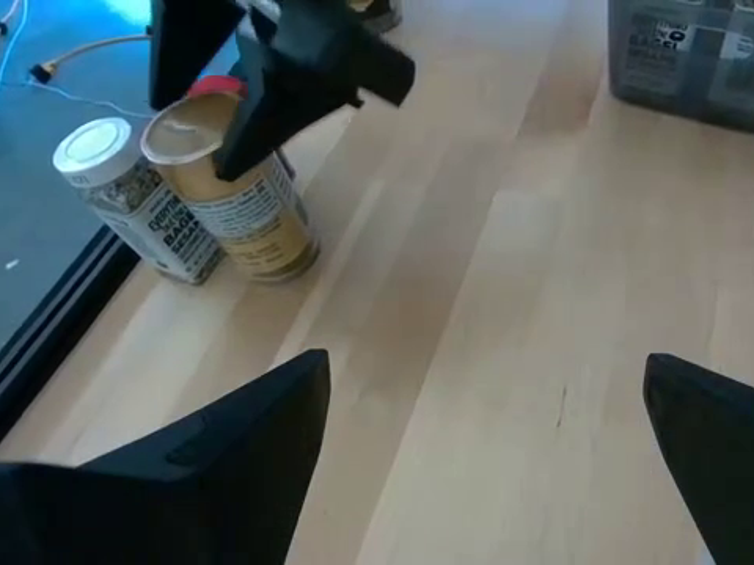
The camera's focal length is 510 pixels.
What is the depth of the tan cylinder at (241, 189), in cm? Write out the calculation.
True span ≈ 12.1 cm
Edges: (174, 106), (307, 269)
Span in the image = √((307 − 174)² + (269 − 106)²) = 210 px
Depth = focal length × true span / span in the image = 510 × 12.1 / 210 = 29.4 cm
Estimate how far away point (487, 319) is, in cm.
29.5
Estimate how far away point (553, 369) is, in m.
0.271
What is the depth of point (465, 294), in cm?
30.7
